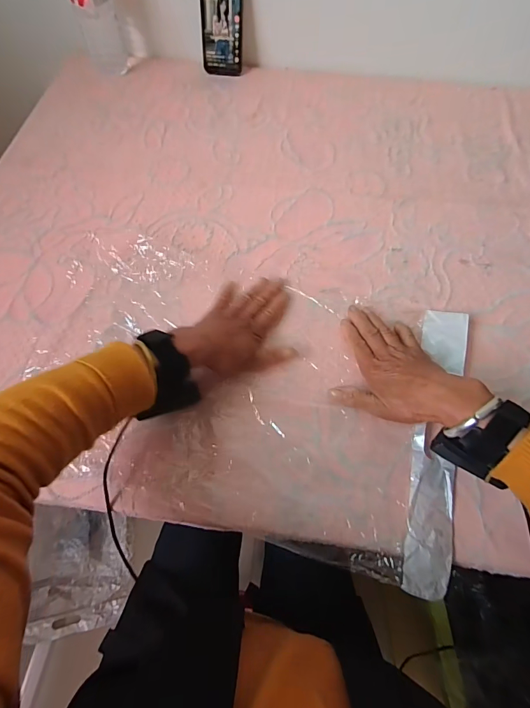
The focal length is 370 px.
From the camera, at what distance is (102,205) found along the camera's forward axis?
0.533 metres

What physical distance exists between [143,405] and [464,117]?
2.333ft

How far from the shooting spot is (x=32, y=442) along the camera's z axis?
0.255 meters

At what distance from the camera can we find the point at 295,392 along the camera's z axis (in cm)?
42.1

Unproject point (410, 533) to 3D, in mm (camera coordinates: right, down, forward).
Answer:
(137, 168, 354)

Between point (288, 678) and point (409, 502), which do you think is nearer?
point (288, 678)

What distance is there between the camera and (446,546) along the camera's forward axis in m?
0.355

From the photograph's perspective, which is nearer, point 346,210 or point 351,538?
point 351,538

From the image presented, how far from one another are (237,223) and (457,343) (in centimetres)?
33.1

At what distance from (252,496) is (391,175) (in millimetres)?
517

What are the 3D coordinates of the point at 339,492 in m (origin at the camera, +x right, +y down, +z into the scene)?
(0.075, 0.139, 0.376)

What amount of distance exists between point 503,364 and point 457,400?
155 millimetres

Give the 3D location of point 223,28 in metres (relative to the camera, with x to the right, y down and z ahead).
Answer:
(-0.073, -0.567, 0.623)

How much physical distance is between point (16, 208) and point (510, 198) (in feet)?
2.420

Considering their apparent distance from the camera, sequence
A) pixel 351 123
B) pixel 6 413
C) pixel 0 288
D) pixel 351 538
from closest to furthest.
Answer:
pixel 6 413 → pixel 351 538 → pixel 0 288 → pixel 351 123

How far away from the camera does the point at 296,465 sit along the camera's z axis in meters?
0.385

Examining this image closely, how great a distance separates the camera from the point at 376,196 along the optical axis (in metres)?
0.554

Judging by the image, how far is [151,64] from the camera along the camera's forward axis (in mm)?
684

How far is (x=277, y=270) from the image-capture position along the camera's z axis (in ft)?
1.613

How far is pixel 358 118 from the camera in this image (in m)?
0.635

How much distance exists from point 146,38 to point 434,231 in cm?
64.1

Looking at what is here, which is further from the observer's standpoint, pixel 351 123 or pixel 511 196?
pixel 351 123

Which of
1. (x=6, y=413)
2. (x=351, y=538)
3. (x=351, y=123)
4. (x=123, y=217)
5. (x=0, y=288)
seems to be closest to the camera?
(x=6, y=413)
